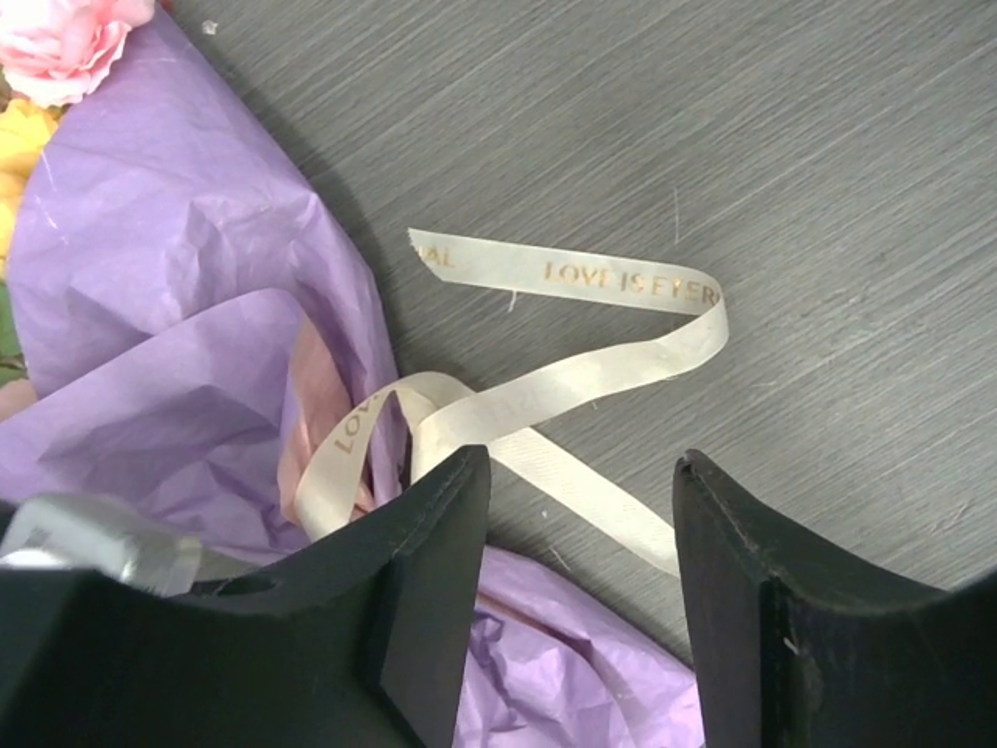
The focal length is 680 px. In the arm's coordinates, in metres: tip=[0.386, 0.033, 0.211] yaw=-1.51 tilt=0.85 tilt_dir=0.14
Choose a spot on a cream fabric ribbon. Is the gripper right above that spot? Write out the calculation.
Cream fabric ribbon: at (458, 416)
Where the gripper would land: (617, 405)
Gap right in the image ~ -0.078 m
Gap up in the image ~ -0.005 m
Image right, in the arm's axes = (cos(yaw), sin(yaw)) = (cos(-1.51), sin(-1.51)) = (0.061, -0.998)
Image up, in the arm's axes = (-sin(yaw), cos(yaw)) = (0.998, 0.061)
Move = gap right * image right + gap up * image up = -0.078 * (0.061, -0.998) + (-0.005) * (0.998, 0.061) = (-0.010, 0.078) m
Goal = tip + move = (0.386, 0.033) + (-0.010, 0.078) = (0.376, 0.111) m
Length of the move = sqrt((-0.010)**2 + 0.078**2) = 0.079 m
Lined up (within 0.02 m)? 0.079 >= 0.02, so no
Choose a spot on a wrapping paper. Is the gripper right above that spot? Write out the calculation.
Wrapping paper: at (201, 326)
Where the gripper would land: (617, 405)
Gap right in the image ~ -0.169 m
Gap up in the image ~ 0.037 m
Image right, in the arm's axes = (cos(yaw), sin(yaw)) = (cos(-1.51), sin(-1.51)) = (0.061, -0.998)
Image up, in the arm's axes = (-sin(yaw), cos(yaw)) = (0.998, 0.061)
Move = gap right * image right + gap up * image up = -0.169 * (0.061, -0.998) + 0.037 * (0.998, 0.061) = (0.027, 0.171) m
Goal = tip + move = (0.386, 0.033) + (0.027, 0.171) = (0.413, 0.204) m
Length of the move = sqrt(0.027**2 + 0.171**2) = 0.173 m
Lined up (within 0.02 m)? 0.173 >= 0.02, so no
